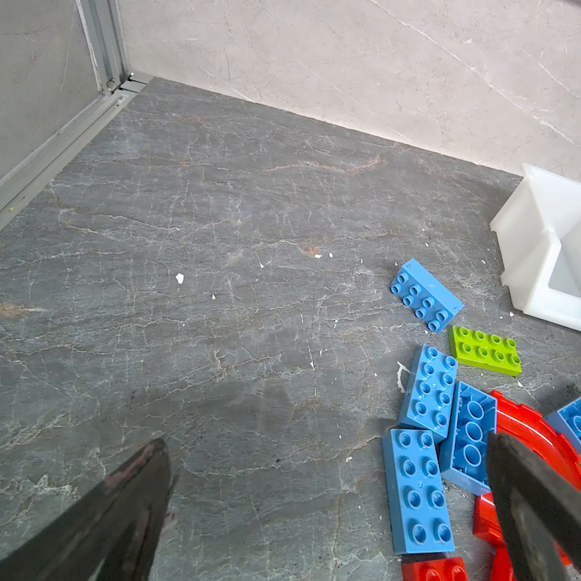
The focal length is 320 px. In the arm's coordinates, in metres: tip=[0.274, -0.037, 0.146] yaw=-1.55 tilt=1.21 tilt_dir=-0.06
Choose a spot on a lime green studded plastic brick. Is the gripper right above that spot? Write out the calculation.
Lime green studded plastic brick: at (480, 349)
Going straight down, the gripper lands at: (280, 531)
Offset right in the image ≈ 0.169 m
Offset up in the image ≈ 0.127 m
Image right, in the arm's axes = (cos(yaw), sin(yaw)) = (cos(-1.55), sin(-1.55)) = (0.021, -1.000)
Image up, in the arm's axes = (-sin(yaw), cos(yaw)) = (1.000, 0.021)
Move = offset right · image right + offset up · image up = 0.169 · (0.021, -1.000) + 0.127 · (1.000, 0.021) = (0.131, -0.166) m
New position = tip + move = (0.274, -0.037) + (0.131, -0.166) = (0.405, -0.203) m
Distance to move = √(0.131² + (-0.166)²) = 0.211 m
Lined up (within 0.02 m)? 0.211 ≥ 0.02, so no
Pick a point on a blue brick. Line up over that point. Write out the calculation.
Blue brick: at (421, 533)
Going straight down, the gripper lands at: (280, 531)
Offset right in the image ≈ 0.082 m
Offset up in the image ≈ -0.002 m
Image right, in the arm's axes = (cos(yaw), sin(yaw)) = (cos(-1.55), sin(-1.55)) = (0.021, -1.000)
Image up, in the arm's axes = (-sin(yaw), cos(yaw)) = (1.000, 0.021)
Move = offset right · image right + offset up · image up = 0.082 · (0.021, -1.000) + (-0.002) · (1.000, 0.021) = (0.000, -0.082) m
New position = tip + move = (0.274, -0.037) + (0.000, -0.082) = (0.274, -0.119) m
Distance to move = √(0.000² + (-0.082)²) = 0.082 m
Lined up to begin with (within 0.02 m)? 0.082 ≥ 0.02, so no
